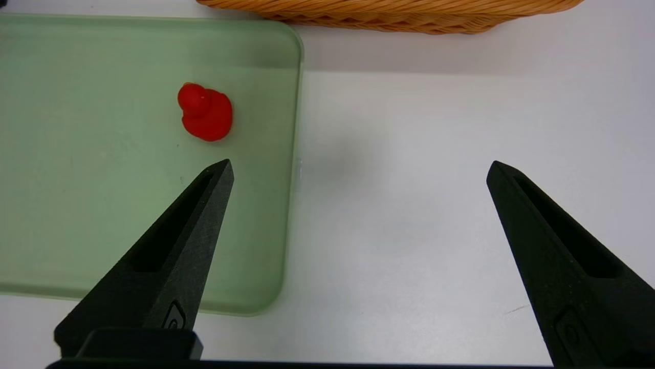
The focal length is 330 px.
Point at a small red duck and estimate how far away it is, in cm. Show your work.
Pixel: (206, 113)
Edges: (196, 136), (212, 89)
Apparent size = sqrt((212 - 196)^2 + (136 - 89)^2) = 50 px
Physical size ≈ 4.4 cm
Depth = focal length * physical size / apparent size = 330 * 4.4 / 50 = 29.0 cm
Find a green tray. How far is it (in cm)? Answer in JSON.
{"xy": [77, 205], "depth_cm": 31.3}
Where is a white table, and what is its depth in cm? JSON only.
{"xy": [409, 205], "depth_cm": 29.8}
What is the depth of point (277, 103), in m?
0.32
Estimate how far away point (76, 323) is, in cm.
6.0
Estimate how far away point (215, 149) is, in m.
0.31
